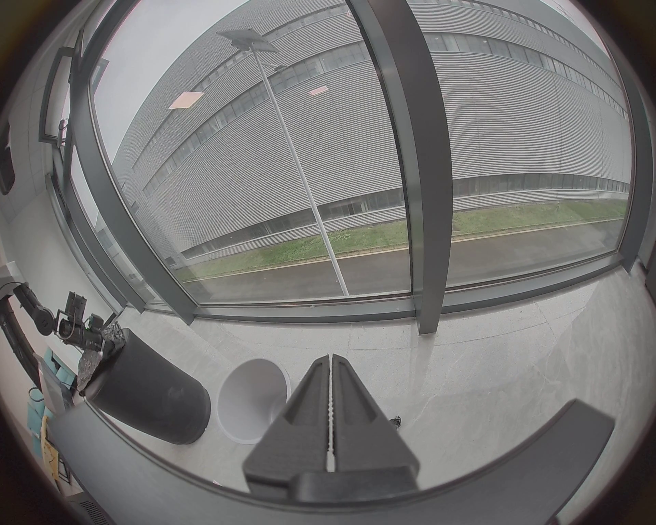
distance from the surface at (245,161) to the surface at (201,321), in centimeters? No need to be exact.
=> about 108cm
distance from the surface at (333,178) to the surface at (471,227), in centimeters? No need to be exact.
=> about 47cm
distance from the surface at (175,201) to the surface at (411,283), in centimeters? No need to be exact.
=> about 104cm
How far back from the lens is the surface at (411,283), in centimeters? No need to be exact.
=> about 62cm
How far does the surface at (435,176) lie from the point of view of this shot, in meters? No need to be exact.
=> about 0.27m
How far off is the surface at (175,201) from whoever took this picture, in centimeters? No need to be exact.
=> about 60cm
